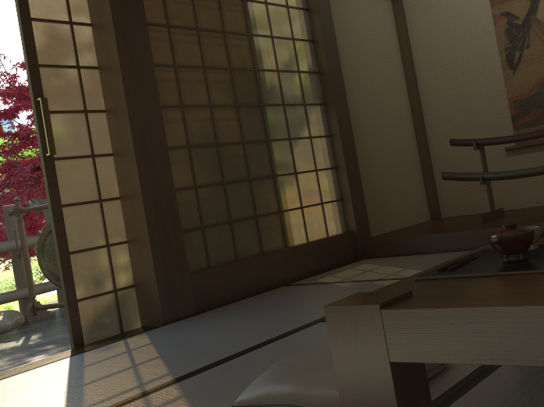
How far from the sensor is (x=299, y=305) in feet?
12.0

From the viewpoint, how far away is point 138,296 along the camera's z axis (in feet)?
12.6

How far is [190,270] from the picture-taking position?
4.07 meters

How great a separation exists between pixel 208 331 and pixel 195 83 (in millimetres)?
1697

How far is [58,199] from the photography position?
3.55 meters

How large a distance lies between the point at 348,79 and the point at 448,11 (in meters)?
1.26

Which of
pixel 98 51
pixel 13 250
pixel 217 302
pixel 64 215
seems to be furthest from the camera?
pixel 13 250

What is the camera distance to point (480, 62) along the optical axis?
604 cm

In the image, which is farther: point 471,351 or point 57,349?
point 57,349

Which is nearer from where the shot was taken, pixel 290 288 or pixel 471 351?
pixel 471 351

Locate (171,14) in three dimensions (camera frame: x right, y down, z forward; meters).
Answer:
(-0.62, -1.17, 4.21)

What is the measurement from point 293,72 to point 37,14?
2.07m

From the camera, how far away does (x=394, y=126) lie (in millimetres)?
6136

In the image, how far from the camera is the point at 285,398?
1874mm

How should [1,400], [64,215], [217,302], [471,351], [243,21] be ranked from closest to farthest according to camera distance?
[471,351], [1,400], [64,215], [217,302], [243,21]

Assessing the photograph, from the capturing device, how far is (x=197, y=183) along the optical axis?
4.20 metres

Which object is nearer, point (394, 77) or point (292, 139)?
point (292, 139)

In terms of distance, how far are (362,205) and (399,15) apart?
6.68 ft

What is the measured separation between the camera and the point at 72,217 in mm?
3610

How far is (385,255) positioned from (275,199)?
3.37ft

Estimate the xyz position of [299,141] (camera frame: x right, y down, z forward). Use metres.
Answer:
(0.20, -0.45, 5.06)

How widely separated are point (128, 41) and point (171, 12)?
54cm

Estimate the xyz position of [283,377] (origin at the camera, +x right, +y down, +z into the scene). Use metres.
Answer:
(0.03, 0.49, 1.97)
